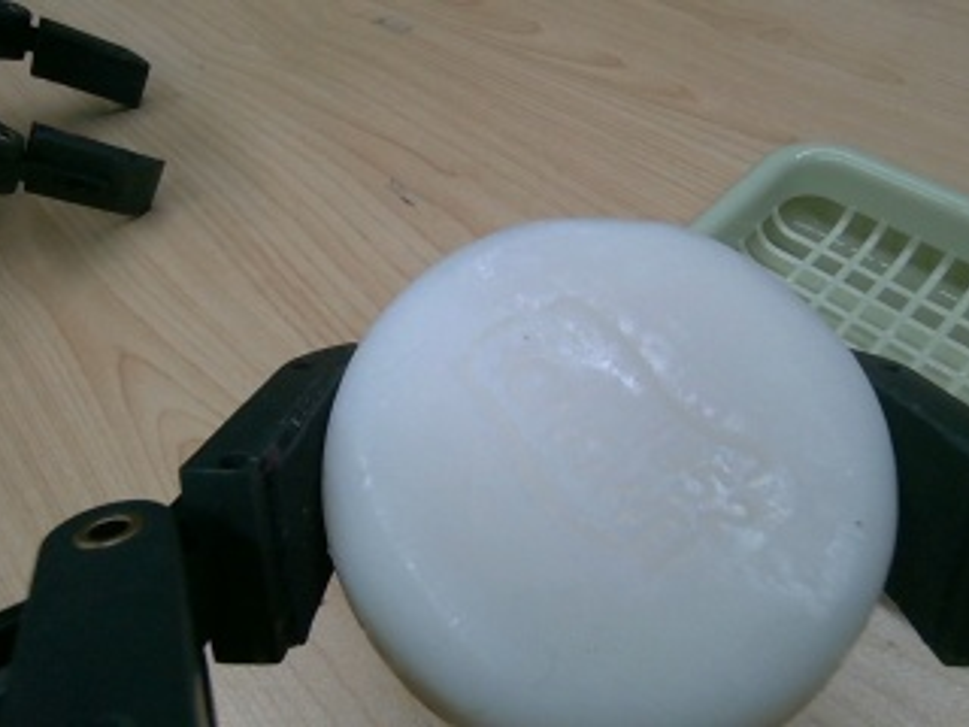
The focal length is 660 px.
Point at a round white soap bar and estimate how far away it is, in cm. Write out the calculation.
Location: (610, 461)
Edge pixels: (325, 474), (891, 474)
Size in pixels = 891 − 325 = 566 px
Physical size ≈ 6.2 cm
Distance = focal length × physical size / size in pixels = 660 × 6.2 / 566 = 7.2 cm
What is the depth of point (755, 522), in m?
0.066
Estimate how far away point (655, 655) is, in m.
0.061
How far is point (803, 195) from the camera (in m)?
0.195
